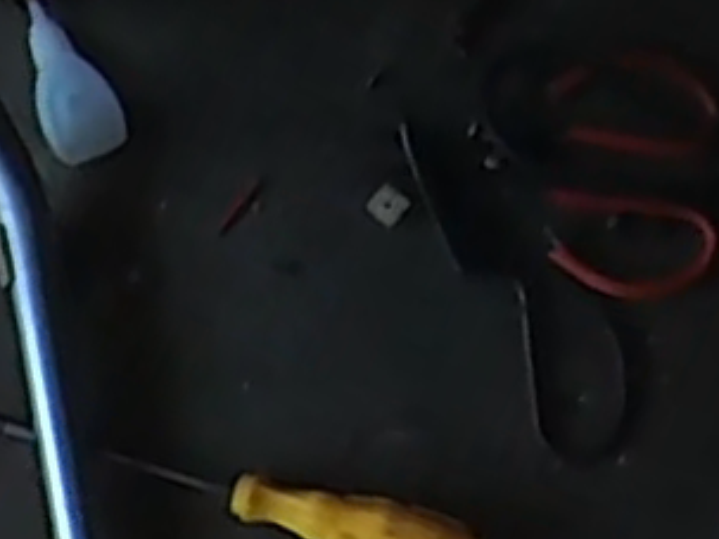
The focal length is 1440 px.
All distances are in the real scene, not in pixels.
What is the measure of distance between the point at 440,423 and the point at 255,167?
0.14 metres

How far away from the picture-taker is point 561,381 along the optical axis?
0.64 meters

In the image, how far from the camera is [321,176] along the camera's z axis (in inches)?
25.84

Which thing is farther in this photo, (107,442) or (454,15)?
(454,15)

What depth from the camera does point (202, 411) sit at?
62.8 centimetres

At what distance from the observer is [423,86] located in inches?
26.35

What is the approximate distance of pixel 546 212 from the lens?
65.4 centimetres

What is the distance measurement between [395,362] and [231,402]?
74mm

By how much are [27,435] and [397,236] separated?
7.17 inches

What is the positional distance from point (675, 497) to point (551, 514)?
5.5cm

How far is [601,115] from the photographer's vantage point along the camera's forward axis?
668mm

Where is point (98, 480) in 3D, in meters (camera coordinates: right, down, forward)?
(-0.108, 0.088, 0.609)

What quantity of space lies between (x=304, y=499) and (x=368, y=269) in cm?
10.8

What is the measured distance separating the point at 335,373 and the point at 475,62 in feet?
0.53

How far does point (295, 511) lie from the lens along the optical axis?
23.99 inches

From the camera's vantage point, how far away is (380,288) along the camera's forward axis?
2.124 ft

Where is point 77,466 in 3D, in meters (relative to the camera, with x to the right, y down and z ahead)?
(-0.117, 0.082, 0.607)

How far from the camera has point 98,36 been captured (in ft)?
2.17

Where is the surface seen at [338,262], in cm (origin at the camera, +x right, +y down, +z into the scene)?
(-0.9, -0.3, 64.9)
